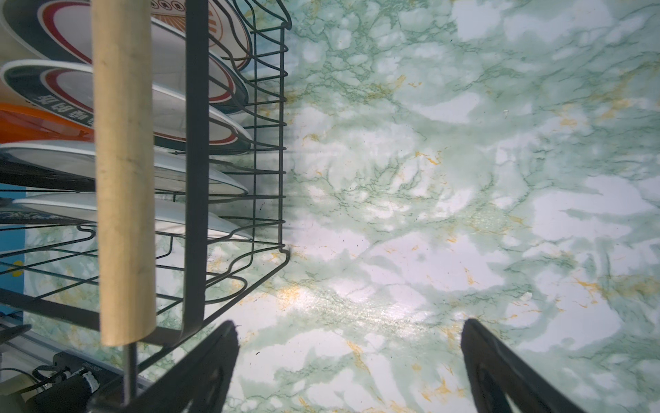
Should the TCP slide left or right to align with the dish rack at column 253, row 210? left
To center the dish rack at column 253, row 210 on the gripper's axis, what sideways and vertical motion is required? Left by 125 millimeters, down by 62 millimeters
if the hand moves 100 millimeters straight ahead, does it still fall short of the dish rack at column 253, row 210 Yep
